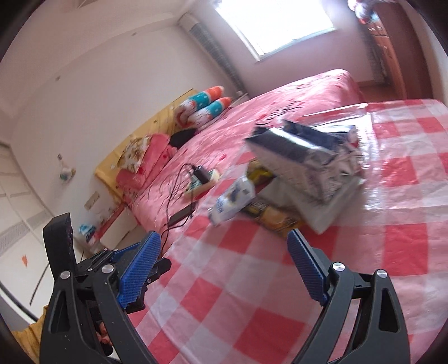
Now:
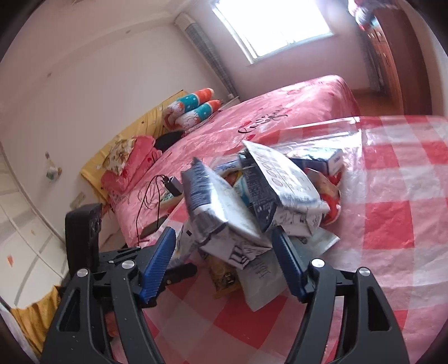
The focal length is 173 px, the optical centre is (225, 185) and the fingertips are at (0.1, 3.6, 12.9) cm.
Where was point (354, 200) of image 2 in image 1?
[370, 159]
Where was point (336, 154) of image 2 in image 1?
[352, 128]
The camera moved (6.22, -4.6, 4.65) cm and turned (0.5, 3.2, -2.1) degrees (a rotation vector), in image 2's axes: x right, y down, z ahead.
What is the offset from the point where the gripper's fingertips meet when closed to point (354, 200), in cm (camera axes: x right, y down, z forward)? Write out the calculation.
Same point in image 1: (370, 159)
Lens distortion: too large to triangulate
Estimated depth ≈ 15.0 cm
Right of the camera ≈ 14.2 cm
Down from the camera ≈ 1.7 cm
Offset = (right, down, depth) − fingertips = (14.2, 1.7, 15.0) − (0.1, 3.6, 12.9) = (14.1, -1.9, 2.1) cm
Would closing now pinch that exact spot? no
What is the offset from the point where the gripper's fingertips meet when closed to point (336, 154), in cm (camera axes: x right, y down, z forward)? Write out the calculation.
Same point in image 1: (352, 128)
Lens distortion: too large to triangulate
Estimated depth ≈ 18.6 cm
Right of the camera ≈ 14.1 cm
Down from the camera ≈ -4.0 cm
Offset = (right, down, depth) − fingertips = (14.1, -4.0, 18.6) − (0.1, 3.6, 12.9) = (14.0, -7.6, 5.7) cm
Would closing now pinch that exact spot? no
